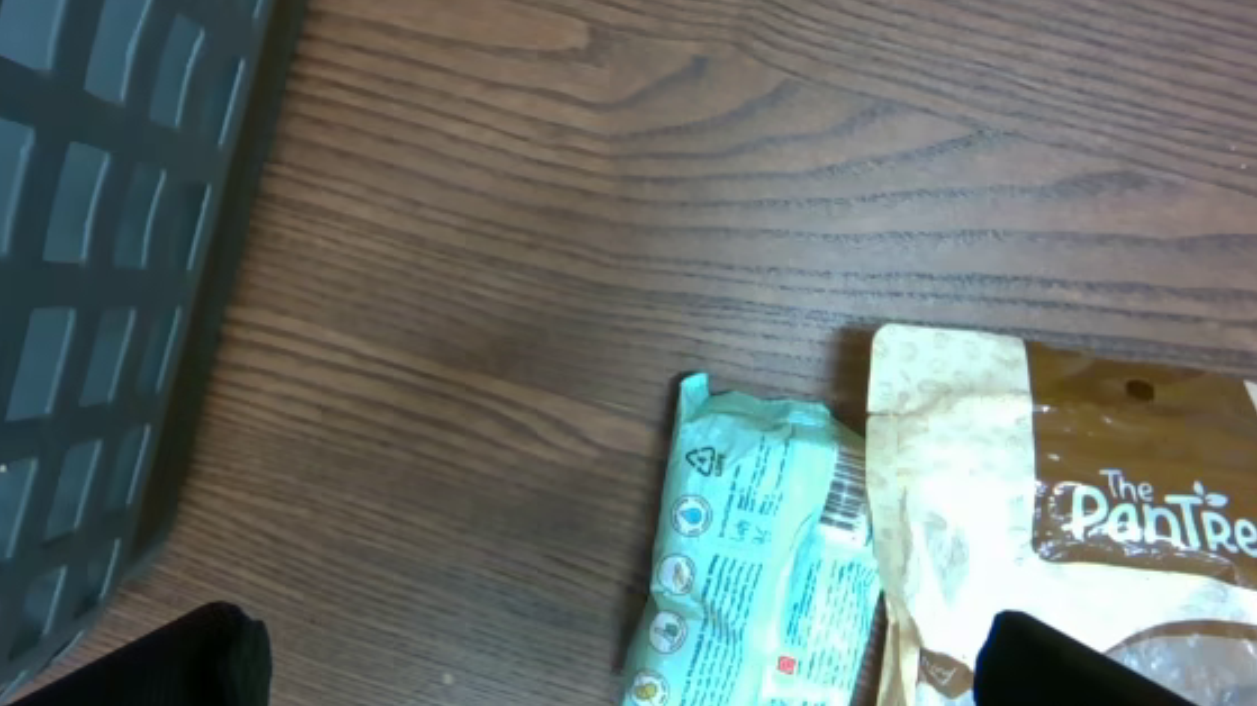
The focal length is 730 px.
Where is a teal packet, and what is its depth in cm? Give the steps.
Location: (752, 637)
Edges: (656, 568), (872, 612)
Size in the image = sqrt((872 - 656)^2 + (612 - 568)^2) = 220 px
Real size: about 6.9 cm
Depth = focal length * real size / size in the image = 730 * 6.9 / 220 = 22.9 cm
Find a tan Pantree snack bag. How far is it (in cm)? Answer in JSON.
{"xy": [1100, 489], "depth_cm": 19.3}
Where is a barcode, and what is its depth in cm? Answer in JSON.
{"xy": [842, 518], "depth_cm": 22.7}
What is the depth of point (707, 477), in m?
0.23
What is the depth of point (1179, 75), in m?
0.23
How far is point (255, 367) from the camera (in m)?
0.26
